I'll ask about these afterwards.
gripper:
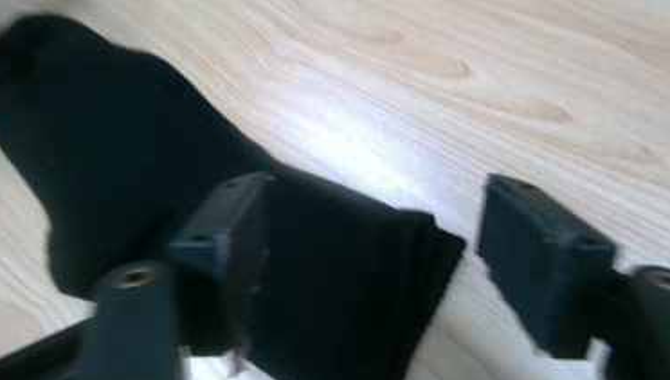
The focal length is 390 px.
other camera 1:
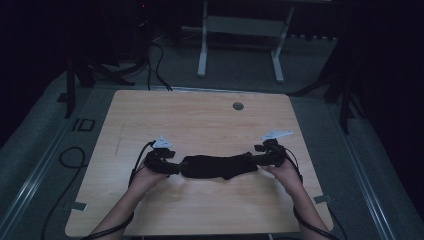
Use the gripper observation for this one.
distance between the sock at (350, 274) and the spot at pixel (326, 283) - 1.0 cm.
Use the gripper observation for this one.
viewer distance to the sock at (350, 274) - 15.0 cm.
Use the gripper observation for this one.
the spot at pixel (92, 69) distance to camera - 21.9 cm.
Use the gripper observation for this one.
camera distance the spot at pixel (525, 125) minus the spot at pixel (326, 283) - 2.4 cm.
